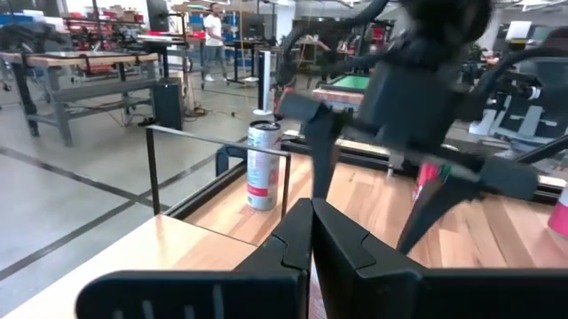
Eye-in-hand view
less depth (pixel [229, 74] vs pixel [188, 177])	pixel [188, 177]
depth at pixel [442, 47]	19 centimetres
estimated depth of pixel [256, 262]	6 centimetres
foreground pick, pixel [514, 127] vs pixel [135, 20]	pixel [514, 127]
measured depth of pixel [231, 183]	62 centimetres
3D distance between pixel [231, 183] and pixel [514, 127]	272 centimetres
